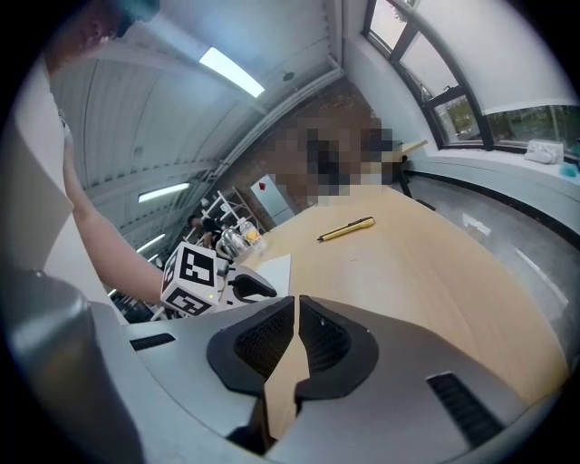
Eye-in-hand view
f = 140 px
- camera-to-spot at <223, 297> distance (millimetres): 189
- depth at the spot at <193, 120> (millimetres): 1640
- deeper of the spot at <401, 284> and the spot at <296, 223>: spot at <296, 223>
- estimated depth of the spot at <369, 301> (millimetres): 157
- 3D distance between the spot at <403, 314> and the spot at <316, 104> (millimetres): 3670
